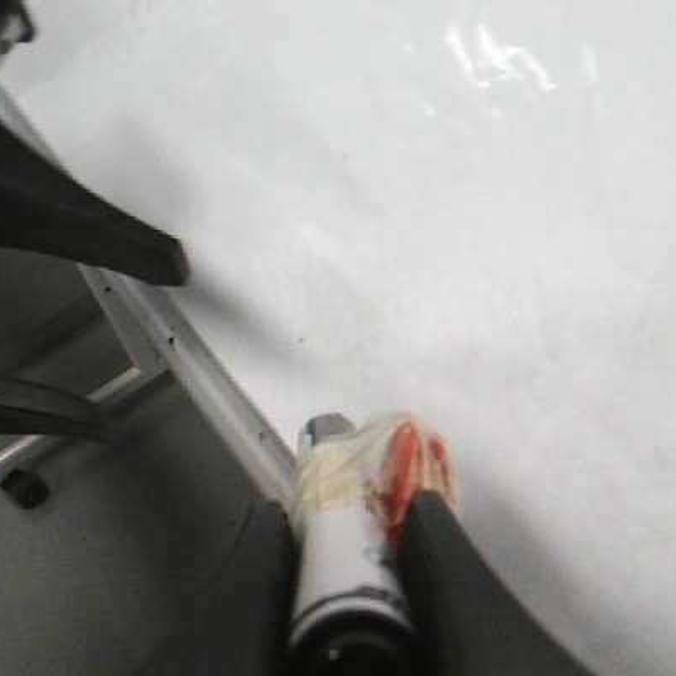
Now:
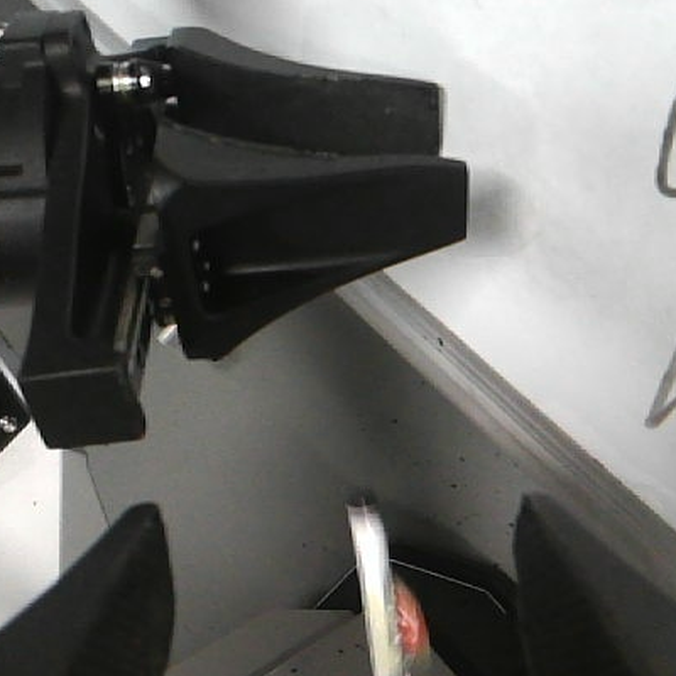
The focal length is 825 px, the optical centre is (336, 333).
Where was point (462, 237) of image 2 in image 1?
moved
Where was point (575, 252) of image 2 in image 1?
[382, 362]
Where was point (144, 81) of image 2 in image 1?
moved
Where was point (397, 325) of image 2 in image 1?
[230, 415]
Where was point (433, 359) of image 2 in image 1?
[254, 447]
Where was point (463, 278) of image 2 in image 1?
[293, 377]
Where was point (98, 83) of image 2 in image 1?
moved
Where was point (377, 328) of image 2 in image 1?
[211, 417]
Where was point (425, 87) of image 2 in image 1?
moved
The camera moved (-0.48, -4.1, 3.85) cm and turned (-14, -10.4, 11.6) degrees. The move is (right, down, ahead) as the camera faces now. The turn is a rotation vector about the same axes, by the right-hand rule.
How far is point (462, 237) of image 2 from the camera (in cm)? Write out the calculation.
Match in image 1: it moved, so can't triangulate
Depth ≈ 19.3 cm
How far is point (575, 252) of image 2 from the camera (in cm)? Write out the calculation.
Match in image 1: (382, 362)
Lens distortion: small
Without the rotation = (382, 362) rotated by (14, 10.4, -11.6) degrees = (522, 130)
Disparity in y = 130 − 252 = -122 px
Pixels from centre = 130 − 333 = -203 px
Depth = (focal length × move down − pixels from centre × move ahead) ÷ disparity = (825 × (-4.1) − (-203) × 3.85) ÷ (-122) = (-3382.5 − (-781.55)) ÷ (-122) = -2600.95 ÷ (-122) = 21.3 cm
